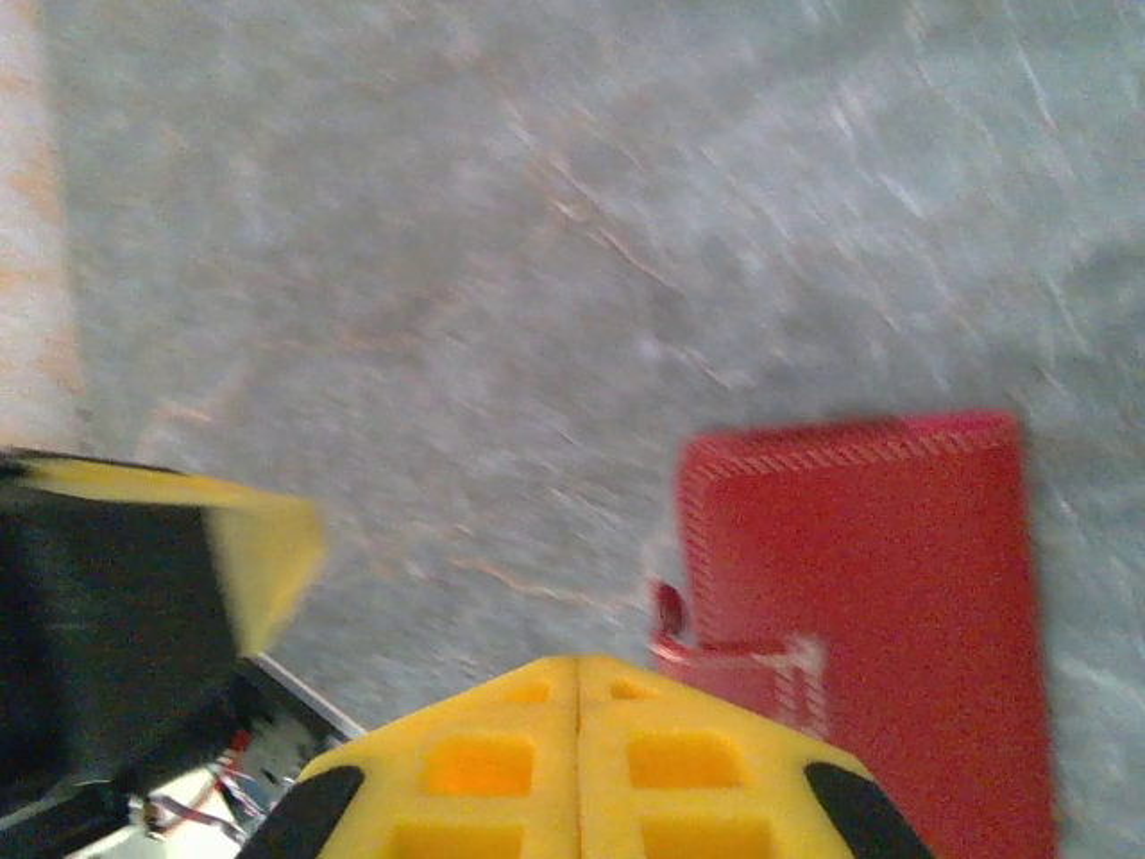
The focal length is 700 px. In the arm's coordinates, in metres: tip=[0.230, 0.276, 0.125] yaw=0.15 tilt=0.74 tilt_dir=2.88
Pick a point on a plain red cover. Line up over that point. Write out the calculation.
Plain red cover: at (859, 609)
Where the gripper would land: (781, 555)
Error right in the picture ≈ 0.014 m
Error up in the picture ≈ -0.010 m
Picture right, in the arm's axes = (cos(yaw), sin(yaw)) = (cos(0.15), sin(0.15)) = (0.989, 0.149)
Picture up, in the arm's axes = (-sin(yaw), cos(yaw)) = (-0.149, 0.989)
Move = error right * picture right + error up * picture up = 0.014 * (0.989, 0.149) + (-0.010) * (-0.149, 0.989) = (0.015, -0.008) m
New position = tip + move = (0.230, 0.276) + (0.015, -0.008) = (0.245, 0.268) m
Distance to move = sqrt(0.015^2 + (-0.008)^2) = 0.017 m
Already lined up (within 0.02 m)? 0.017 < 0.02, so yes
